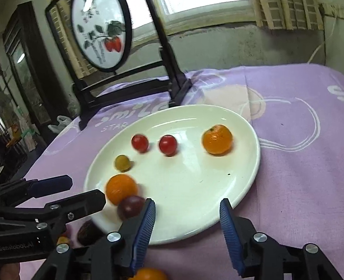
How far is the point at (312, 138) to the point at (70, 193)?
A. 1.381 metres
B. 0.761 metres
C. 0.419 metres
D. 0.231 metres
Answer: C
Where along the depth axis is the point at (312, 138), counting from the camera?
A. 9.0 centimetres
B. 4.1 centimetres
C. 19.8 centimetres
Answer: C
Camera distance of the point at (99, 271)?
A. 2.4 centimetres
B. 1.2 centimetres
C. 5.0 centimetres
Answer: C
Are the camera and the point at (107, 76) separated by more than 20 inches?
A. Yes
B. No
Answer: A
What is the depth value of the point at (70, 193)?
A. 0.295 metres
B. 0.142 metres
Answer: A
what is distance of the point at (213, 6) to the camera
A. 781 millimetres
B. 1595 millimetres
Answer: A
